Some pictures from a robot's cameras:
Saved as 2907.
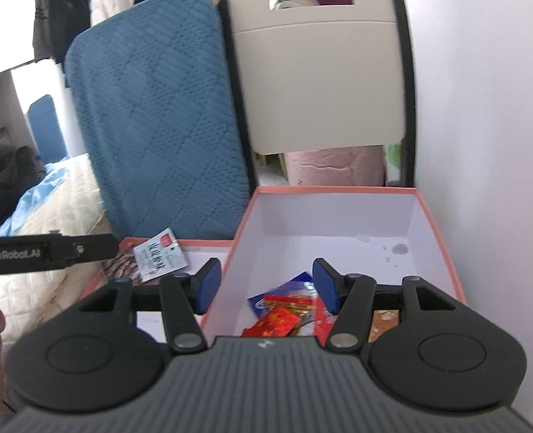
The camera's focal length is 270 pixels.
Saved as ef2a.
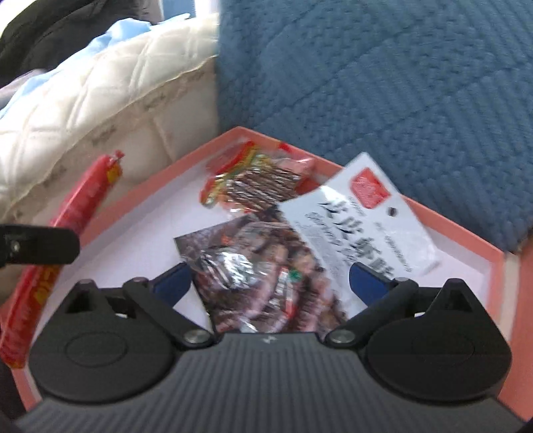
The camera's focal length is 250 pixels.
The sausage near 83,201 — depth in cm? 10.9 centimetres
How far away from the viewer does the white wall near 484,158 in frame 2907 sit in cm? 37.6 centimetres
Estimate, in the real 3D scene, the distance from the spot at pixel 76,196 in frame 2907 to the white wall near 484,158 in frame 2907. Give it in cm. 94.6 centimetres
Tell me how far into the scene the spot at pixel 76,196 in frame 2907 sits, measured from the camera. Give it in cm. 56.4 centimetres
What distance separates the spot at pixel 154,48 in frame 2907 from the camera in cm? 36.0 centimetres
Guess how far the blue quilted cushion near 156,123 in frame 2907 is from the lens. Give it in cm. 43.6 centimetres
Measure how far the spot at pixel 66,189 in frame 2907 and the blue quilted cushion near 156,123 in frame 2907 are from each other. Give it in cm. 44.0 centimetres
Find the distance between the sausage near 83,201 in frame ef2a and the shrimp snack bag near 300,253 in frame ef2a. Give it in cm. 14.8 centimetres
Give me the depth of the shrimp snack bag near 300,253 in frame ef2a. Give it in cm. 17.7 centimetres
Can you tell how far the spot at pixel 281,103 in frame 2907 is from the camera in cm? 42.9 centimetres
